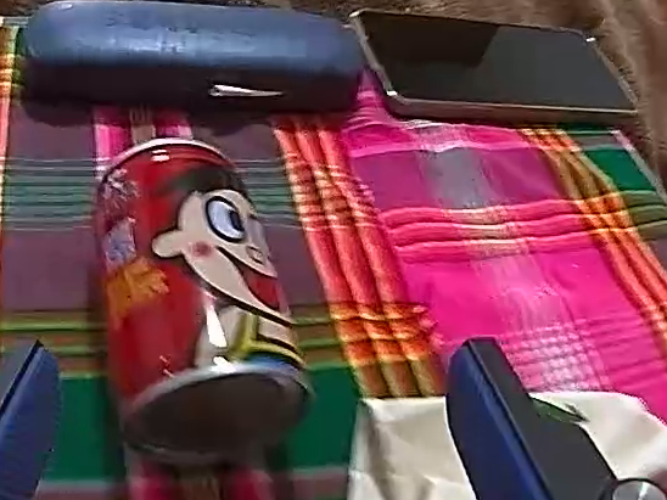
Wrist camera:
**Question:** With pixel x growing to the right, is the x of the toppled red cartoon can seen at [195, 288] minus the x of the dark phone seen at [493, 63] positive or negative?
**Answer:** negative

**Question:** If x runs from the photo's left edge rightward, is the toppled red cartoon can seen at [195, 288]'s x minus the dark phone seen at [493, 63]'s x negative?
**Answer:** yes

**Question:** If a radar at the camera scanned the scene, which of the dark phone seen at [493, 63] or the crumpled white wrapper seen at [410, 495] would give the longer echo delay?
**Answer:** the dark phone

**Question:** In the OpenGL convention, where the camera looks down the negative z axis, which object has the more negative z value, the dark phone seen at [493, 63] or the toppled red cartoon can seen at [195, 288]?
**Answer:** the dark phone

